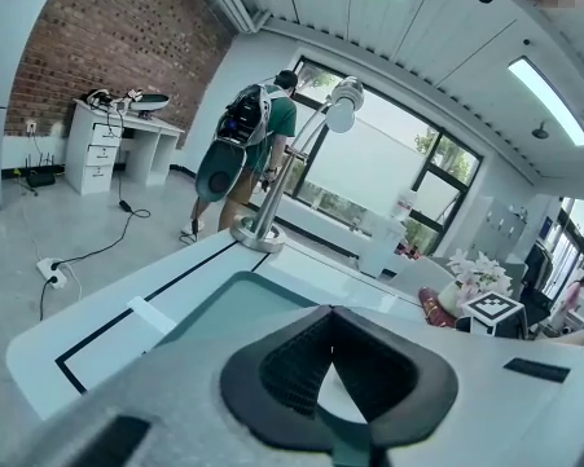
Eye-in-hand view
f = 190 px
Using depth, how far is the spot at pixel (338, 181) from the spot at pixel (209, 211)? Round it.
192 centimetres
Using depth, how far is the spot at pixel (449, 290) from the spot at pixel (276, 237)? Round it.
52 centimetres
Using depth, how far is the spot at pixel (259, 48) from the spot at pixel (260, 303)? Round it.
367 centimetres
